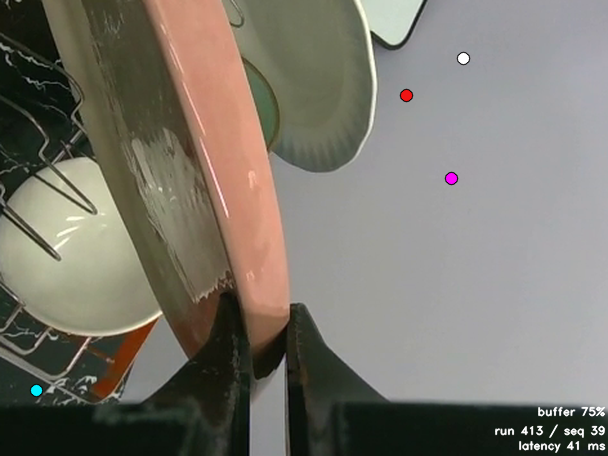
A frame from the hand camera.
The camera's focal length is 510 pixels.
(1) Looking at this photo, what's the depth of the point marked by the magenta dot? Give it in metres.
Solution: 0.536 m or so.
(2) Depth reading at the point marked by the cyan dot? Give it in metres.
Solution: That's 0.431 m.
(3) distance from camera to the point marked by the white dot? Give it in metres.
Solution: Estimated at 0.550 m.
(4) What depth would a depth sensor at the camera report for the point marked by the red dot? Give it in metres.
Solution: Roughly 0.559 m.
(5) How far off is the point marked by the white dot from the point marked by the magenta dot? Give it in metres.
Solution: It comes to 0.130 m.
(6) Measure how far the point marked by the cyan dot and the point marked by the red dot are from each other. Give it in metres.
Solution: Approximately 0.471 m.
